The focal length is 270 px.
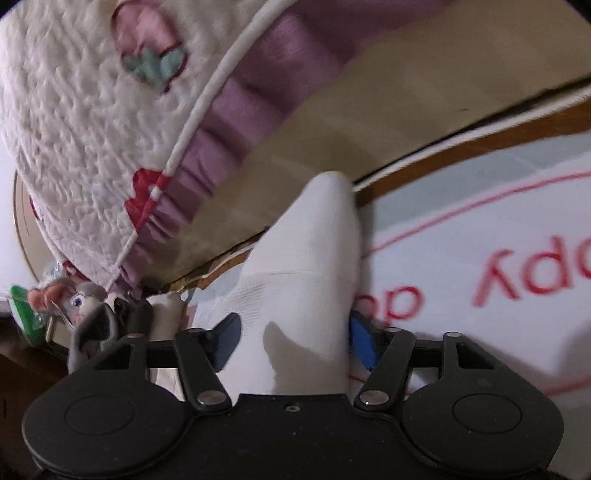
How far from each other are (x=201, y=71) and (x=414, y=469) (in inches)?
8.46

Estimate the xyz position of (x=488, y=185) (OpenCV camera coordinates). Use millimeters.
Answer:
(102, -37, 114)

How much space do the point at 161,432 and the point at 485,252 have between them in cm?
13.6

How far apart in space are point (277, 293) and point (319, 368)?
0.159ft

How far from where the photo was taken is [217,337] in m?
0.104

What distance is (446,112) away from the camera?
139 millimetres

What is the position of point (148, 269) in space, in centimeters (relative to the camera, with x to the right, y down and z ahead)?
(-26.8, 2.4, 46.8)

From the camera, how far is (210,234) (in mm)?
363

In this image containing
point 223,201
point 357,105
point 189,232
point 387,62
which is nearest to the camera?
point 387,62

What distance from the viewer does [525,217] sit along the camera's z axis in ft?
0.299

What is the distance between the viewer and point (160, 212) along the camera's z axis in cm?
33.3

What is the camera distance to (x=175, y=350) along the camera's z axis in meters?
0.084

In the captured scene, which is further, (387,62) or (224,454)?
(387,62)

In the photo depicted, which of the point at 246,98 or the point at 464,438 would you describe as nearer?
the point at 464,438

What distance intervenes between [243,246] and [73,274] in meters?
0.772

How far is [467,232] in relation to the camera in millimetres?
117

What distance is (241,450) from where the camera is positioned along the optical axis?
42 millimetres

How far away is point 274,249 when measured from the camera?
0.546 ft

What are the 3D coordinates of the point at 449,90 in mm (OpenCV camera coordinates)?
(96, -101, 125)

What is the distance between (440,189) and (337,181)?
6.7 cm

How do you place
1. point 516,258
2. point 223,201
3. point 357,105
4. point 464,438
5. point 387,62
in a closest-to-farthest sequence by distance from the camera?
point 464,438
point 516,258
point 387,62
point 357,105
point 223,201

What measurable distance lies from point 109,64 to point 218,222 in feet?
0.733
